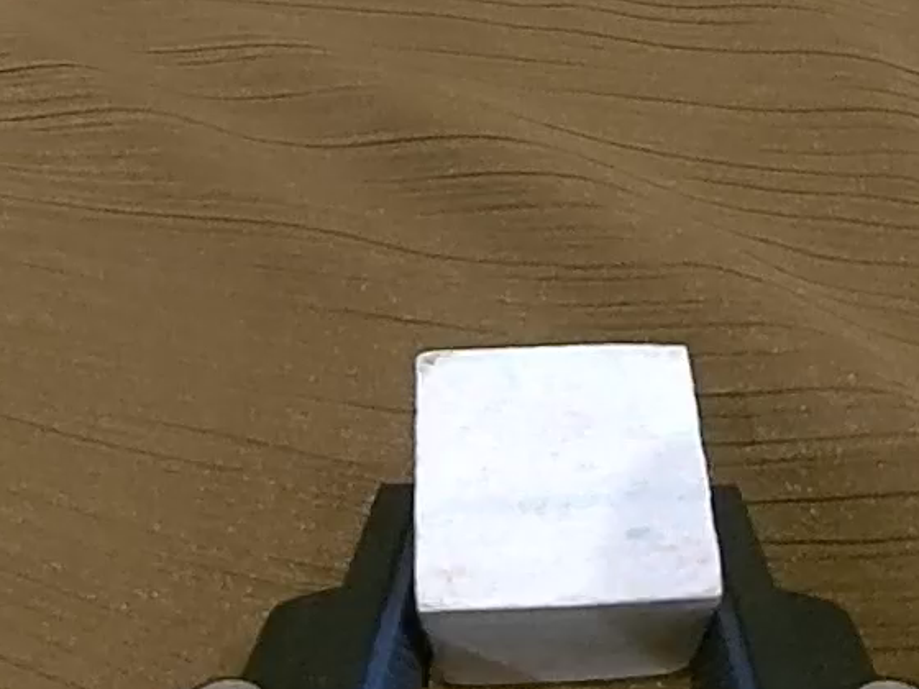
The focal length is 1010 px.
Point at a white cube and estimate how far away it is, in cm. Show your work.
Position in the image: (565, 476)
Edge pixels: (414, 520), (712, 508)
Apparent size = √((712 - 414)² + (520 - 508)²) = 298 px
Real size ≈ 3.0 cm
Distance from the camera = focal length × real size / apparent size = 1010 × 3.0 / 298 = 10.2 cm
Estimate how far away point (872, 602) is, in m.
0.123
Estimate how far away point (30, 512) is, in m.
0.134
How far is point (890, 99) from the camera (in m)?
0.189
